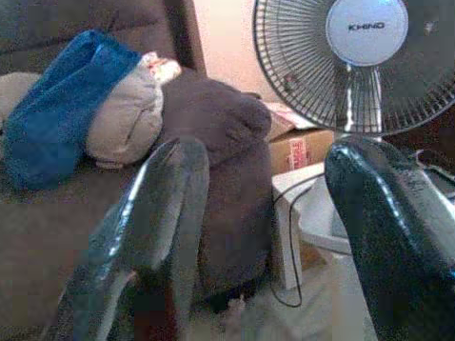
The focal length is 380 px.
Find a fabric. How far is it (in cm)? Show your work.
Pixel: (47, 127)
Opposite edges: (15, 187), (105, 36)
Apparent span = sqrt((105 - 15)^2 + (187 - 36)^2) = 176 px
Physical span: about 40.7 cm
Depth = focal length * physical span / apparent span = 380 * 40.7 / 176 = 87.9 cm
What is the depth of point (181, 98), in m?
0.961
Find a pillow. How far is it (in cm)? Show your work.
Pixel: (128, 122)
Opposite edges: (98, 165), (157, 82)
Apparent span = sqrt((157 - 98)^2 + (165 - 82)^2) = 102 px
Physical span: about 24.1 cm
Depth = focal length * physical span / apparent span = 380 * 24.1 / 102 = 89.8 cm
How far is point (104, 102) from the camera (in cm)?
87.0
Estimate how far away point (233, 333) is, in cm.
95.4
